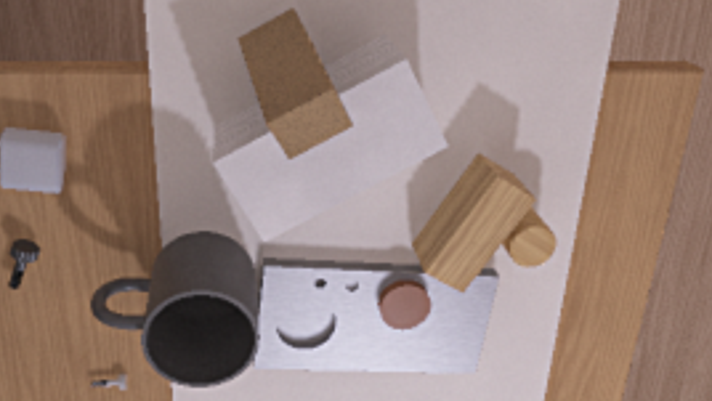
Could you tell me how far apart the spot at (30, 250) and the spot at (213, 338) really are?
14.2 centimeters
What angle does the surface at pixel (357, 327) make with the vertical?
90 degrees
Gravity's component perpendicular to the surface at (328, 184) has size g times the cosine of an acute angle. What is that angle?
0 degrees
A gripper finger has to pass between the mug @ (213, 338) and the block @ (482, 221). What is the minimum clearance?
11.9 centimeters
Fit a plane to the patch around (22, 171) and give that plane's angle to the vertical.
88 degrees
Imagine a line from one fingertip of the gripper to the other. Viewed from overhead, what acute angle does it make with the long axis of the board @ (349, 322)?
8 degrees
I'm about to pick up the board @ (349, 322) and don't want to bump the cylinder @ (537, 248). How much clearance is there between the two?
2.3 centimeters
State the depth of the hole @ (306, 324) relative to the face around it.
0.7 centimeters
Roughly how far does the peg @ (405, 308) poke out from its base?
0.9 centimeters
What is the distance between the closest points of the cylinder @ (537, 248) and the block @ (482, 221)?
0.9 centimeters
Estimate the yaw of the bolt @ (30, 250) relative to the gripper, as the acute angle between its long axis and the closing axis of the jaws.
65 degrees
